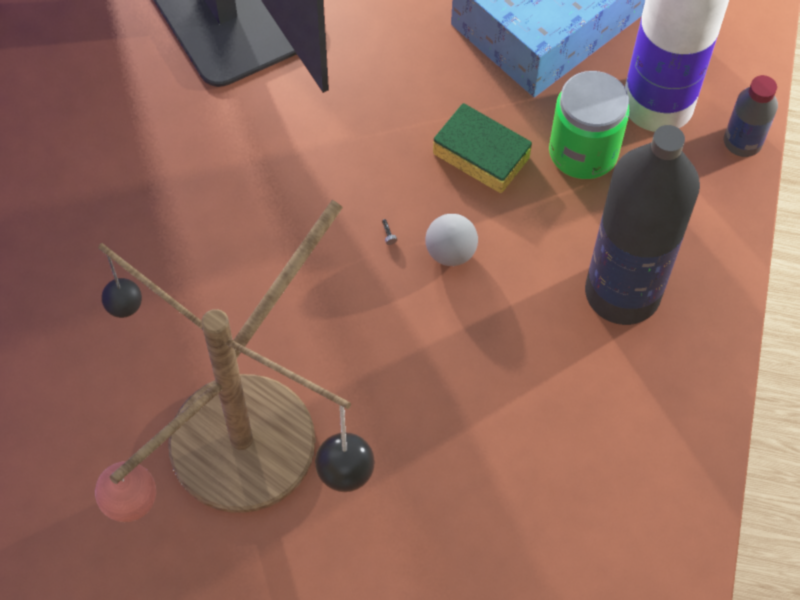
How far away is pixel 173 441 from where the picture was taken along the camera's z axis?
1590 mm

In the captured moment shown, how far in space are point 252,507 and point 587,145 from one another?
0.558 m

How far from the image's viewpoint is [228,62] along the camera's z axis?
182.8cm

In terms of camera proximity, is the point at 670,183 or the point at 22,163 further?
the point at 22,163

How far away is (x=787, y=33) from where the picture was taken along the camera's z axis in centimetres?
186.8

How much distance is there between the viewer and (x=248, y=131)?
1.793m

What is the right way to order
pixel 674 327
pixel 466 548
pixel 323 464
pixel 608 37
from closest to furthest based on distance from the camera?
pixel 323 464 < pixel 466 548 < pixel 674 327 < pixel 608 37

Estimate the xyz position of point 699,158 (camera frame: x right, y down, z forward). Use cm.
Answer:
(36.0, -17.0, 178.0)

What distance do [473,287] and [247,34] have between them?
446 millimetres

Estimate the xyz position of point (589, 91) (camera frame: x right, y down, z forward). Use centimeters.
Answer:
(21.6, -23.7, 168.6)

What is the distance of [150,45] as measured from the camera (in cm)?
185.2

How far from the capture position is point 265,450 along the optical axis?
5.203 ft

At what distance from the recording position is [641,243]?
1514 mm

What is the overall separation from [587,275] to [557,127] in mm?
177

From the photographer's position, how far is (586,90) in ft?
5.535

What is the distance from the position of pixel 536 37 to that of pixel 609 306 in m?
0.345

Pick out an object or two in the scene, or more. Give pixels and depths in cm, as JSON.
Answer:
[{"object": "jar", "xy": [589, 125], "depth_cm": 166.7}, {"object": "ball", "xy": [125, 494], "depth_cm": 136.8}]

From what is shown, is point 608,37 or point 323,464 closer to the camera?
point 323,464
